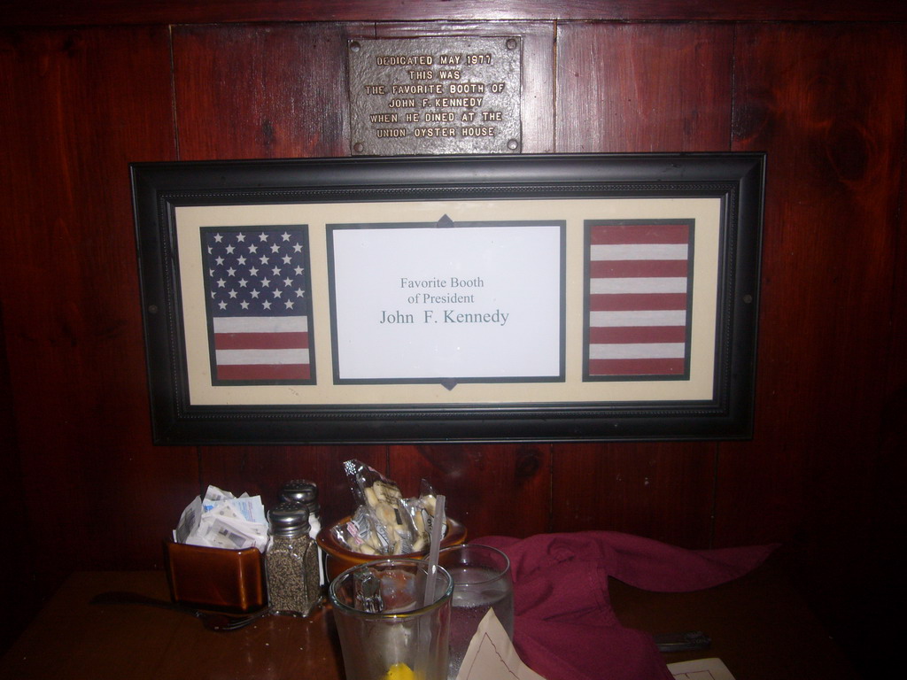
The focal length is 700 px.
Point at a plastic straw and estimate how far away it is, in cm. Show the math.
Pixel: (435, 550)
Endpoints: (427, 606), (441, 496)
Span in the image = √((441 − 427)² + (606 − 496)²) = 111 px
Real span ≈ 8.9 cm
Distance from the camera = focal length × real span / span in the image = 700 × 8.9 / 111 = 56.1 cm
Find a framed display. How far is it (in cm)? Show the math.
Pixel: (453, 298)
Endpoints: (144, 298), (756, 294)
Span in the image = √((756 − 144)² + (298 − 294)²) = 612 px
Real span ≈ 65.3 cm
Distance from the camera = focal length × real span / span in the image = 700 × 65.3 / 612 = 74.7 cm
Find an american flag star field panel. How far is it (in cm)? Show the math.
Pixel: (258, 305)
Endpoints: (251, 227), (265, 382)
Span in the image = √((265 − 251)² + (382 − 227)²) = 156 px
Real span ≈ 16.8 cm
Distance from the camera = focal length × real span / span in the image = 700 × 16.8 / 156 = 75.4 cm
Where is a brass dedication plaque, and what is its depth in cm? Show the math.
Pixel: (436, 96)
Endpoints: (350, 98), (519, 92)
Span in the image = √((519 − 350)² + (98 − 92)²) = 169 px
Real span ≈ 17.2 cm
Distance from the camera = focal length × real span / span in the image = 700 × 17.2 / 169 = 71.2 cm
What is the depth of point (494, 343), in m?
0.754
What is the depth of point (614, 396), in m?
0.761
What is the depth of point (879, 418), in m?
0.759
